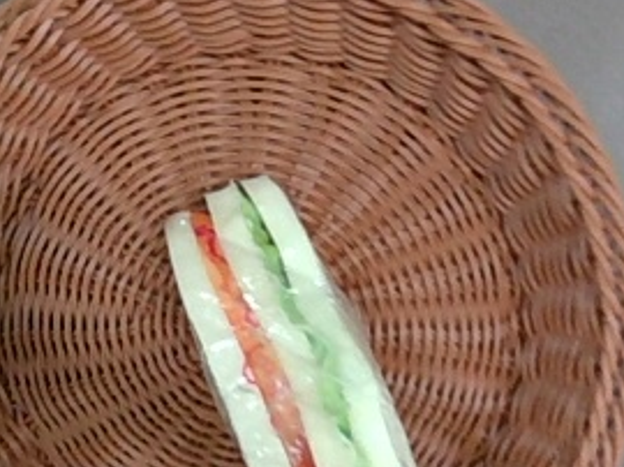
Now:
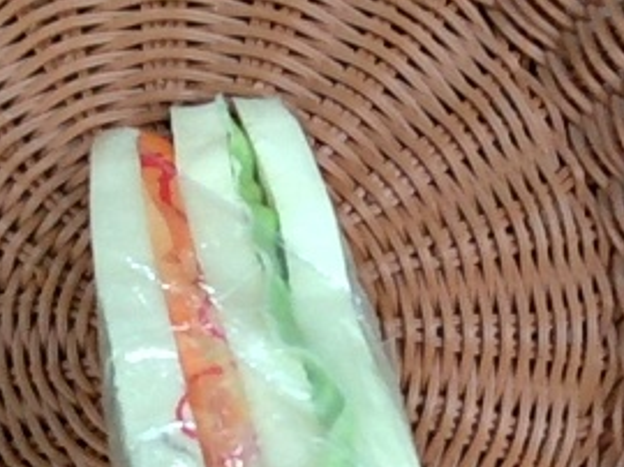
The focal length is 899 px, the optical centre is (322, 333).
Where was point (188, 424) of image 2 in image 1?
[250, 377]
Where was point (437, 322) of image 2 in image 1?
[394, 283]
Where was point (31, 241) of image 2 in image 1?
[141, 288]
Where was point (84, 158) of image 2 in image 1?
[161, 233]
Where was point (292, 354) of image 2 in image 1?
[297, 329]
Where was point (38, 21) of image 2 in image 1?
[115, 157]
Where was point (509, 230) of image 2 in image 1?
[428, 216]
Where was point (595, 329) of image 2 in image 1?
[499, 265]
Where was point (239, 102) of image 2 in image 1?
[244, 183]
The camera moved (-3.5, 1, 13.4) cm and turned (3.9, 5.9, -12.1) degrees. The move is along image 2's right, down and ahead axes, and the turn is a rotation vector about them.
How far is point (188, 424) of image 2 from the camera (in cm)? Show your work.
Same point in image 1: (250, 377)
Lens distortion: small
Without the rotation = (250, 377) rotated by (-3.9, -5.9, 12.1) degrees = (141, 413)
Disparity in x = 141 - 188 = -47 px
Pixels from centre = 141 - 322 = -181 px
Depth = (focal length * move right - pixels from centre * move ahead) / disparity = (899 * (-3.5) - (-181) * 13.4) / (-47) = (-3146.5 - (-2425.4)) / (-47) = -721.1 / (-47) = 15.3 cm
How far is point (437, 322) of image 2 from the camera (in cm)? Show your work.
Same point in image 1: (394, 283)
Lens distortion: small
Without the rotation = (394, 283) rotated by (-3.9, -5.9, 12.1) degrees = (304, 350)
Disparity in x = 304 - 437 = -133 px
Pixels from centre = 304 - 322 = -18 px
Depth = (focal length * move right - pixels from centre * move ahead) / disparity = (899 * (-3.5) - (-18) * 13.4) / (-133) = (-3146.5 - (-241.2)) / (-133) = -2905.3 / (-133) = 21.8 cm
